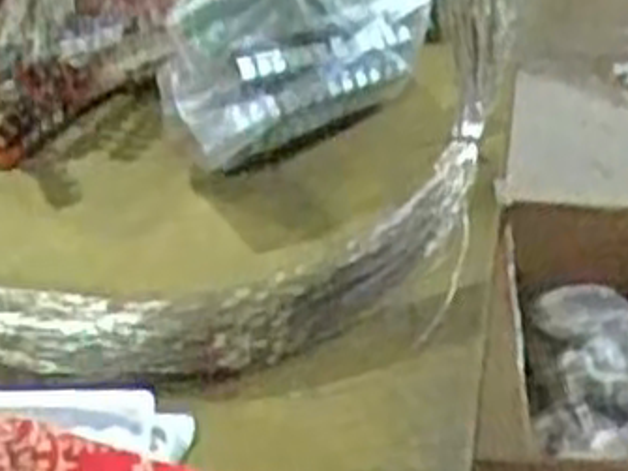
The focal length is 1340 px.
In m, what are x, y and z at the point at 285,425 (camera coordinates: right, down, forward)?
(-0.010, 0.071, 0.504)

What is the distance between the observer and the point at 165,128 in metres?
0.67

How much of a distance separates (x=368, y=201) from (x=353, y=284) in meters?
0.11

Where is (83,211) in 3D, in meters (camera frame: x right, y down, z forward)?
(-0.107, -0.011, 0.626)

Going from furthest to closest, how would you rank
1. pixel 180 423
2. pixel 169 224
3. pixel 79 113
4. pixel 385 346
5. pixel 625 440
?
1. pixel 625 440
2. pixel 79 113
3. pixel 169 224
4. pixel 385 346
5. pixel 180 423

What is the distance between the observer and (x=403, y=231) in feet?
1.78

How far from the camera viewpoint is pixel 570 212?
4.675 ft

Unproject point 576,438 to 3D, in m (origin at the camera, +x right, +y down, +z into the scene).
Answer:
(0.253, 0.195, 1.294)

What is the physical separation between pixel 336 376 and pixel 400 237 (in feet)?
0.20

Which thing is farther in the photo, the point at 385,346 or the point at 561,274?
the point at 561,274

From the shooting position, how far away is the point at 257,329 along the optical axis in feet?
1.72

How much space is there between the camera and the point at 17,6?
759 millimetres

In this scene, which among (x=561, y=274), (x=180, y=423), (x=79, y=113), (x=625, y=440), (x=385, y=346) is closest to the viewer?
(x=180, y=423)

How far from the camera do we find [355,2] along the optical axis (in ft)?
2.19

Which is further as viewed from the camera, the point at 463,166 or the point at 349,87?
the point at 349,87

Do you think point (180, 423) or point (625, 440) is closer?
point (180, 423)

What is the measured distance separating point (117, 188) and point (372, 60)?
14.1 centimetres

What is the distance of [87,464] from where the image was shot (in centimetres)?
41.4

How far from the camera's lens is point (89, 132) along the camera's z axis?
67.9 cm

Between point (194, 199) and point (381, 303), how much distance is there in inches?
4.87

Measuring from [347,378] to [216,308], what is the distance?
59mm

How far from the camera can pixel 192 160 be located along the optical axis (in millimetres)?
661

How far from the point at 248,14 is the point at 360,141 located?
0.10 metres
